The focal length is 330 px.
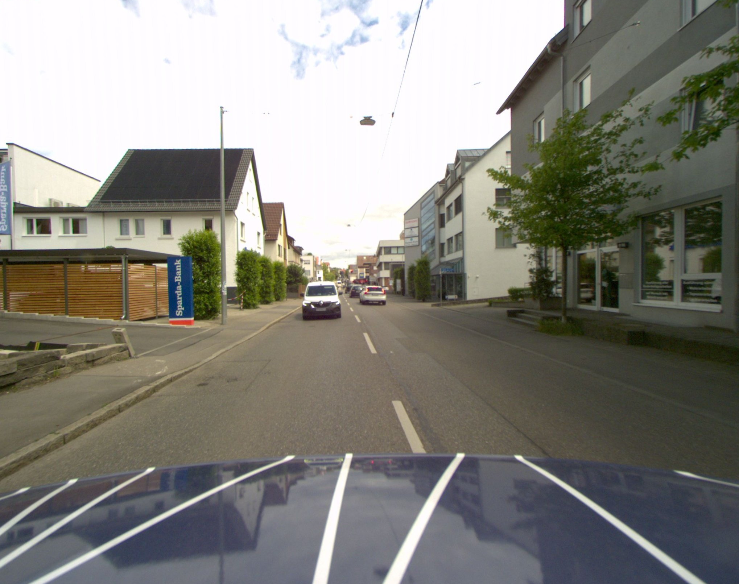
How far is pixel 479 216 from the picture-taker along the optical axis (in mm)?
27240

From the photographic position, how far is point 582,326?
33.9ft

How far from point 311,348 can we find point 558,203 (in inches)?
324

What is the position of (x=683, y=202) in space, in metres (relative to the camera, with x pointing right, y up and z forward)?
(7.81, 2.25, 8.73)

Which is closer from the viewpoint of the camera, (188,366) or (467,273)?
(188,366)

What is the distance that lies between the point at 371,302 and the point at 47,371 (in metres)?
21.1

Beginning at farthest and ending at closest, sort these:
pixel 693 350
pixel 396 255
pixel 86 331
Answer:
pixel 396 255 → pixel 86 331 → pixel 693 350

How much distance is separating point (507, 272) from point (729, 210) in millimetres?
20025

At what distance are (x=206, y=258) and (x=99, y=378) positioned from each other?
787 cm

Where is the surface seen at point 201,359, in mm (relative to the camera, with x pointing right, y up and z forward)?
(-3951, -1569, 7521)

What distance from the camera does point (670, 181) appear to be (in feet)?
29.8

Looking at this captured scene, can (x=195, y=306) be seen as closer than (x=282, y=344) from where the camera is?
No

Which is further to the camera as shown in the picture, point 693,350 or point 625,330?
point 625,330

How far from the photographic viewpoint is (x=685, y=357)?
23.0 feet

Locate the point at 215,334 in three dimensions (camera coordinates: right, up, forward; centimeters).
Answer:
(-519, -144, 1079)

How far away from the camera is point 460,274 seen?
30.0 m

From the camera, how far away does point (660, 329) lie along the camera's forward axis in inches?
353

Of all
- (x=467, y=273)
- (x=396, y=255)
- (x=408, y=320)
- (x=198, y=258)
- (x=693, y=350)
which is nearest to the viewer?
(x=693, y=350)

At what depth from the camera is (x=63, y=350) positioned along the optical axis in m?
7.64

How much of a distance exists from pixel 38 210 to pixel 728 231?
34.6 m

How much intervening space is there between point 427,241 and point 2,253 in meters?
36.3

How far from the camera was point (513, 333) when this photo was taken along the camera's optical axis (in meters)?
11.3

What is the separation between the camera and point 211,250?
12911mm
